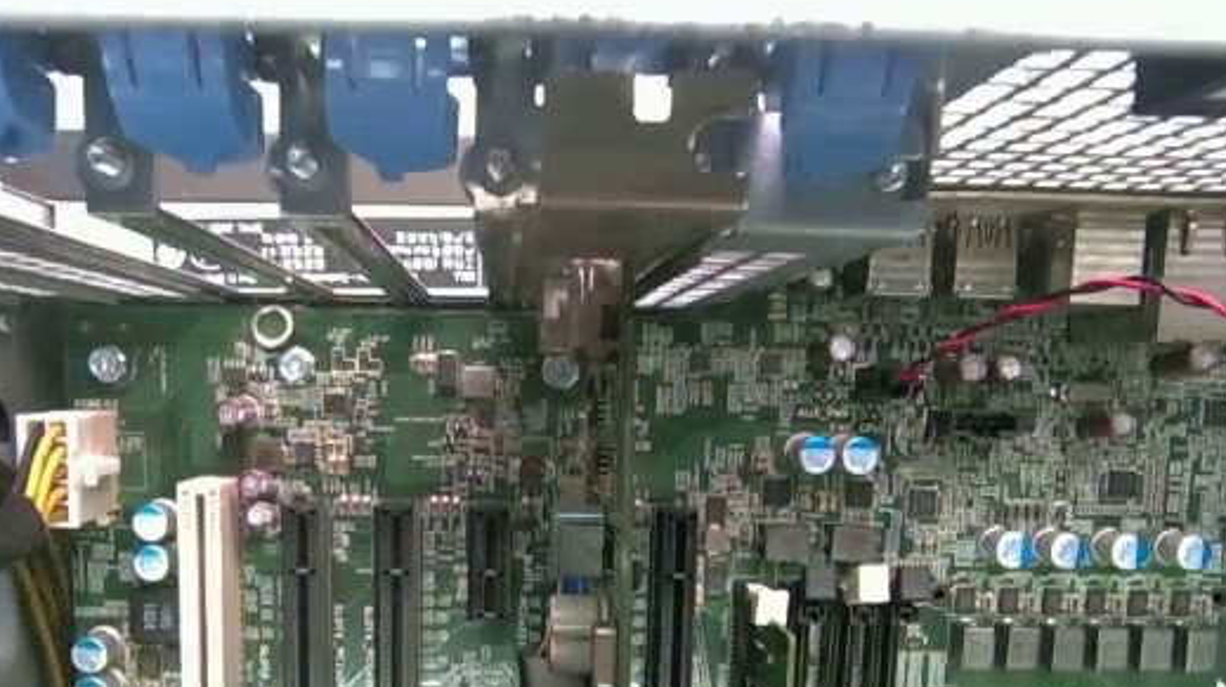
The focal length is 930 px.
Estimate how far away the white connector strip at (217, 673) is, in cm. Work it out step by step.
Actual size ~ 1.3 cm
Opposite edges: (183, 674), (242, 673)
Size in the image = sqrt((242 - 183)**2 + (674 - 673)**2) = 59 px
Distance = focal length * actual size / size in the image = 930 * 1.3 / 59 = 20.5 cm
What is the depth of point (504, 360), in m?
0.207
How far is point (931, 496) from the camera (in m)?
0.211
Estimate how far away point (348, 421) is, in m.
0.208
